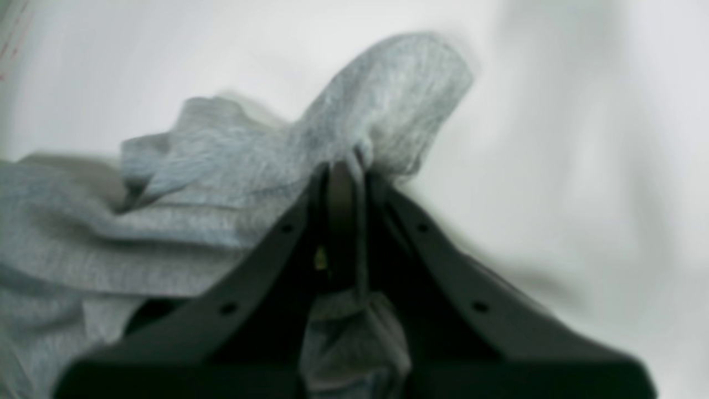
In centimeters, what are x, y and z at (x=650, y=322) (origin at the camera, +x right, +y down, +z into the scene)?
(10.6, 4.4, 10.7)

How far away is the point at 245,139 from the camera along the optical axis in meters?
0.16

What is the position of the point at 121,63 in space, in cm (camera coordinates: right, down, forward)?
(-19.3, -11.3, 24.8)

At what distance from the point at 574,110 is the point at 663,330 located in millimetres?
88

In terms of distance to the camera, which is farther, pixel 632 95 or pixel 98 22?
pixel 98 22

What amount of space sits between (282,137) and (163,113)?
123mm

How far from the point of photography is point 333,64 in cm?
17.2

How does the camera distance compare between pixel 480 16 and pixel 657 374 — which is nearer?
pixel 657 374

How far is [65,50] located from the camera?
0.29m

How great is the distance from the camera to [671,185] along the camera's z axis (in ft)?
0.36

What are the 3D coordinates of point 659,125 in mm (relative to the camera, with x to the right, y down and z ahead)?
(117, -29, 115)

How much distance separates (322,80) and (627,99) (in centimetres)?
14.1

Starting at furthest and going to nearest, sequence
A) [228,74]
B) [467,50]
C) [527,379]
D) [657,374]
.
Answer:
[228,74]
[467,50]
[657,374]
[527,379]

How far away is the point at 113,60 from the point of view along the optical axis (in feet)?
0.83

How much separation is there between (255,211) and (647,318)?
166mm

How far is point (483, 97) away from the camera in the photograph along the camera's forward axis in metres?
0.14

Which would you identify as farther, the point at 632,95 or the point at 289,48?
the point at 289,48

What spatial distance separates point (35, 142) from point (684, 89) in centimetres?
45.0

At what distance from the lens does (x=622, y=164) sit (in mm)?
117

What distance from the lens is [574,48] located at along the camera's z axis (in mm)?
129

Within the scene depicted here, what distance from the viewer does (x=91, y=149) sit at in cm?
24.0

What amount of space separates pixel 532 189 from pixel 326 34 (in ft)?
0.46

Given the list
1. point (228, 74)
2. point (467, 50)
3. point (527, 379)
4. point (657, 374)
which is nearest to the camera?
point (527, 379)
